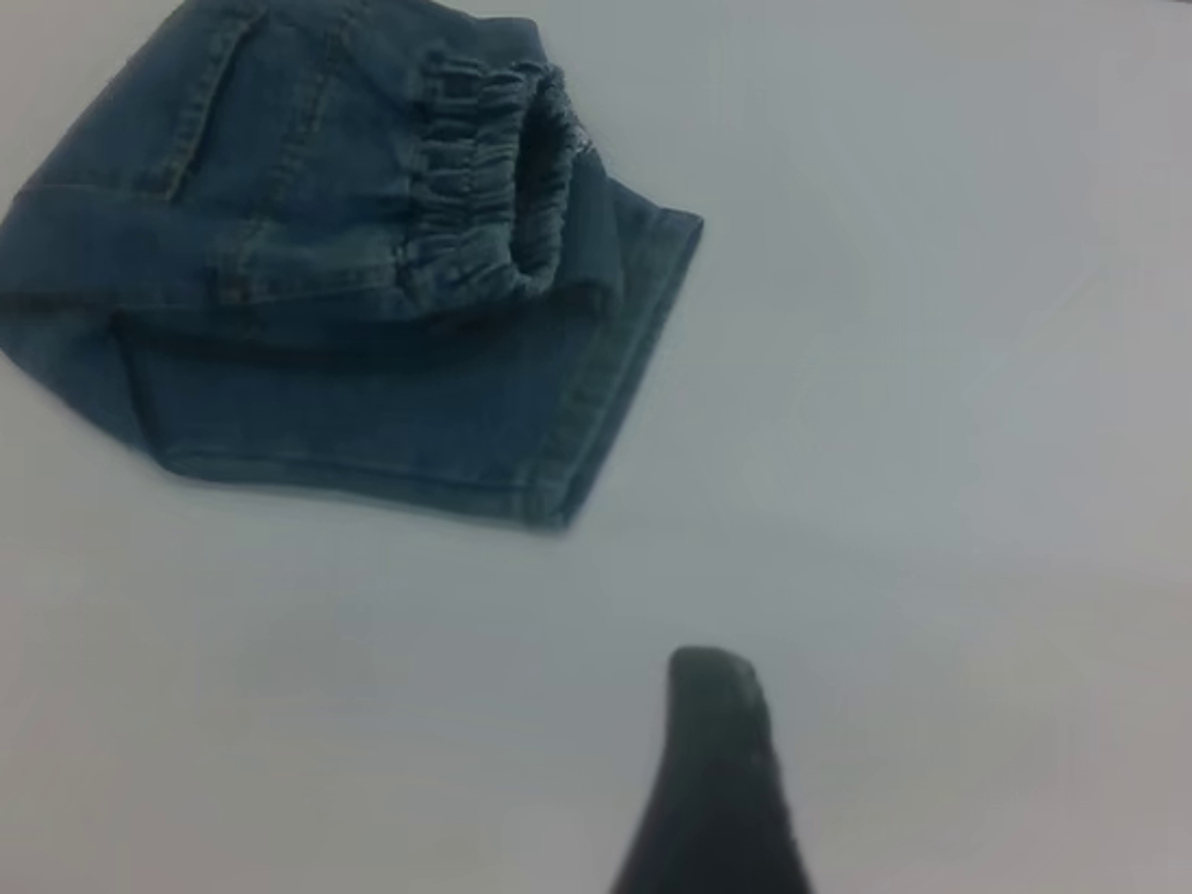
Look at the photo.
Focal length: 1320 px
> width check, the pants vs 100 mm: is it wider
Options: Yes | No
Yes
